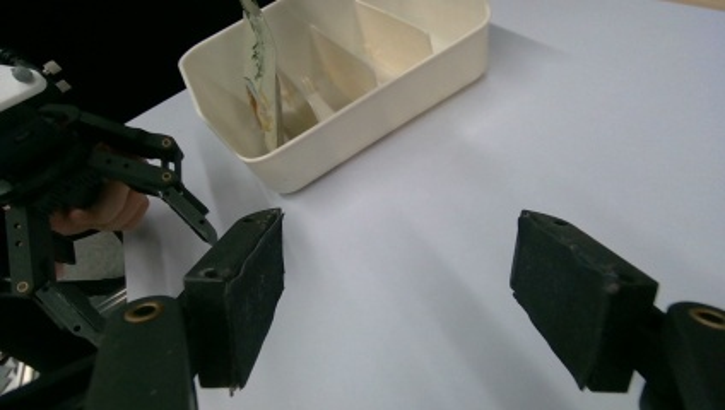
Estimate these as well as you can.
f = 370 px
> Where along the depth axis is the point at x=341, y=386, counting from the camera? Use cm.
19.8 cm
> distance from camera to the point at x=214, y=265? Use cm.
7.2 cm
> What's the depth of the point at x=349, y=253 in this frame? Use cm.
25.1 cm
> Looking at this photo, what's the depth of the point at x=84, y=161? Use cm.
21.4 cm
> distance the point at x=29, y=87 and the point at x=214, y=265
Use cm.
20.1 cm
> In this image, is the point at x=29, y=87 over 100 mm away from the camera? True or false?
True
